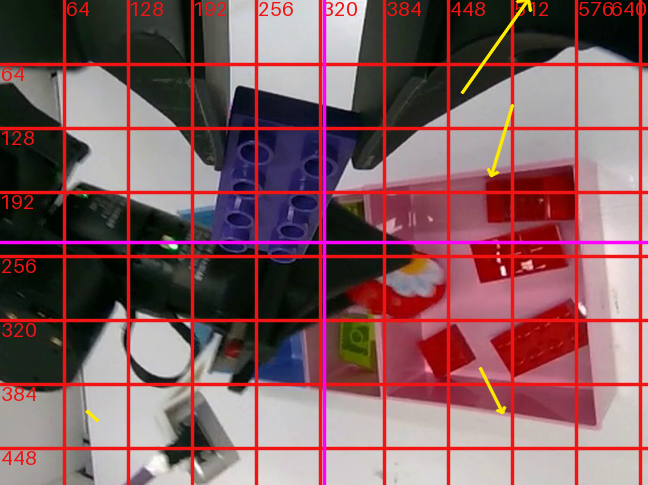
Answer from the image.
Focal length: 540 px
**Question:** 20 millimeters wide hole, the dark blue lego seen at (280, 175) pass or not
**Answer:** no

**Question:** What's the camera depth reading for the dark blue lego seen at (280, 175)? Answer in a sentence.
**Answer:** In this image, the depth of the dark blue lego seen at (280, 175) is roughly 146 millimeters.

